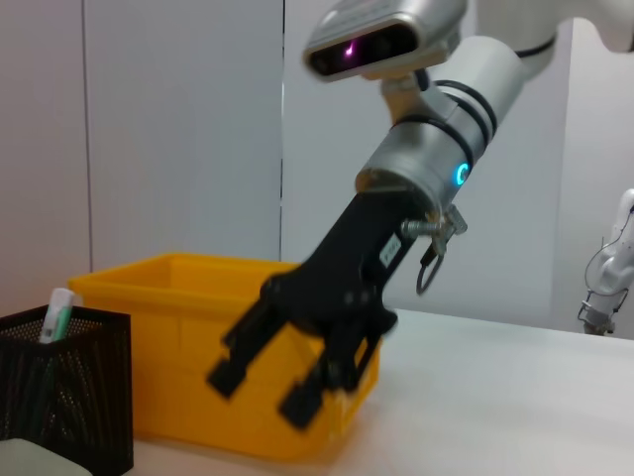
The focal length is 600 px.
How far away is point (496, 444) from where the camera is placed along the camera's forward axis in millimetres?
475

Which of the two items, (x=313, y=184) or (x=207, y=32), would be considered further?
(x=313, y=184)

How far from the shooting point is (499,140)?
0.82m

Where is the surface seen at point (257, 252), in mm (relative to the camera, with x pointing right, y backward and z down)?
(-78, -883, 16)

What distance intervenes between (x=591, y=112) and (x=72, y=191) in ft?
6.80

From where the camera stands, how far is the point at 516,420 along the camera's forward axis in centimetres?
51.7

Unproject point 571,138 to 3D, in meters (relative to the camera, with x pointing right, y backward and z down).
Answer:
(0.945, -2.208, -0.373)

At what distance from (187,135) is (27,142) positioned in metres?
0.22

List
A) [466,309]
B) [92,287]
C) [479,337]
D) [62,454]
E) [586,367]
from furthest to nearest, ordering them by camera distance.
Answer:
1. [466,309]
2. [479,337]
3. [586,367]
4. [92,287]
5. [62,454]

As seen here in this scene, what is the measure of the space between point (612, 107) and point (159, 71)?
1.96m

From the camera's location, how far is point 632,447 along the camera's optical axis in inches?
18.72

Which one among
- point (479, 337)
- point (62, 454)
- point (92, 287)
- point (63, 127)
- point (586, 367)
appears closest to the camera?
point (62, 454)

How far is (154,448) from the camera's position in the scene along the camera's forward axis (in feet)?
1.50

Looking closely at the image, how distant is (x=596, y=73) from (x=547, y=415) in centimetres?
196.1

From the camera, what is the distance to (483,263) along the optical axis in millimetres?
847

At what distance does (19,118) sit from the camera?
1.634 ft

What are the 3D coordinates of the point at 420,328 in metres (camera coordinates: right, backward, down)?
(0.141, -0.773, 0.112)

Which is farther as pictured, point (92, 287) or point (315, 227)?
point (315, 227)

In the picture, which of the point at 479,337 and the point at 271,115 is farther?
the point at 271,115

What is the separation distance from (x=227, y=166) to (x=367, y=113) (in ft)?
0.74

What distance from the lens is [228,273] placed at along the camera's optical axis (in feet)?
1.84

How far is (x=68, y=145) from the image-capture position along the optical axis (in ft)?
1.79

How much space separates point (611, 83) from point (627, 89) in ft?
0.18
